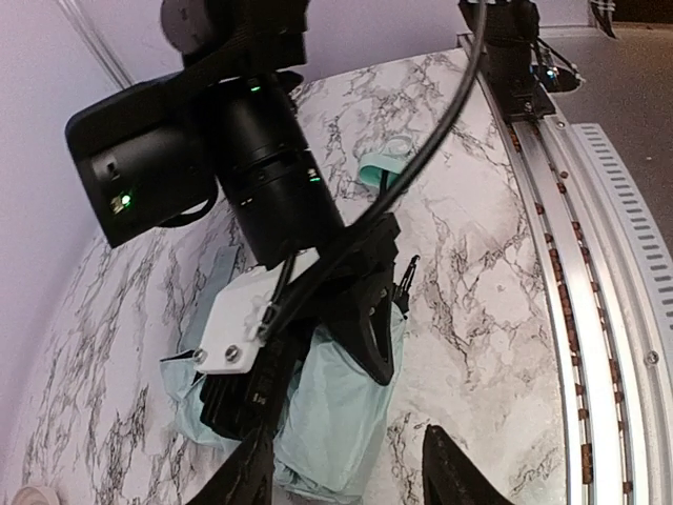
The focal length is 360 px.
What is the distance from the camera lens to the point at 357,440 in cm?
17.5

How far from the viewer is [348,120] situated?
1.557 ft

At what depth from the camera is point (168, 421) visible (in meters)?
0.292

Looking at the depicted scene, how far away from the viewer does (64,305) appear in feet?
1.607

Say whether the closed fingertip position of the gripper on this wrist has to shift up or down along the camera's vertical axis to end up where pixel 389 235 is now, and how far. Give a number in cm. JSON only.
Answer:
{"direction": "up", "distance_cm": 6.7}

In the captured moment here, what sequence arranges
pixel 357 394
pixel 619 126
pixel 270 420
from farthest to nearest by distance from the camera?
pixel 619 126
pixel 357 394
pixel 270 420

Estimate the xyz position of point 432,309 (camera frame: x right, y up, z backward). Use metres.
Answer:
(0.070, -0.039, -0.272)

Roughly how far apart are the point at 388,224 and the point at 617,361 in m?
0.197

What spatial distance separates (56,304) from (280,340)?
0.617m

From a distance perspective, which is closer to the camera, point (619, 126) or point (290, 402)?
point (290, 402)

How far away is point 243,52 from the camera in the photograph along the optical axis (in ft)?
0.439

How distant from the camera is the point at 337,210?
199 millimetres

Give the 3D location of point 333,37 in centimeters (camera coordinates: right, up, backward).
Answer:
(-1.8, 42.6, -59.0)

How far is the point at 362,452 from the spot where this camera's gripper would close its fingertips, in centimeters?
9.8

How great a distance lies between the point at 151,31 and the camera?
1.911 ft

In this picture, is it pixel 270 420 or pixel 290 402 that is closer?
pixel 270 420

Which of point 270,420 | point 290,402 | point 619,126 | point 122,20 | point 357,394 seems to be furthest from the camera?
point 122,20

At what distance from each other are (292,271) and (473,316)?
15.6 centimetres

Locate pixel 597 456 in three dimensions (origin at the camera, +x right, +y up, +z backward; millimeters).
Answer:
(167, -129, -167)

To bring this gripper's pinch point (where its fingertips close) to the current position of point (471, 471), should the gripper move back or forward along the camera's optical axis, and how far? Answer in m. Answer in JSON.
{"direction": "back", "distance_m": 0.027}

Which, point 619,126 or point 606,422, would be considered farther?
point 619,126

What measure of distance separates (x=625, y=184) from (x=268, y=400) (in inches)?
14.16

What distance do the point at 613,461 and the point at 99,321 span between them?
23.19 inches

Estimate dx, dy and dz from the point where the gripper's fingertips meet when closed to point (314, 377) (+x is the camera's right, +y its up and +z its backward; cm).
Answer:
(-1.6, -0.8, -8.5)

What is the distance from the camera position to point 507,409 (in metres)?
0.209

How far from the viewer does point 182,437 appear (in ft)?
0.911

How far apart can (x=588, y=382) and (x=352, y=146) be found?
0.365 metres
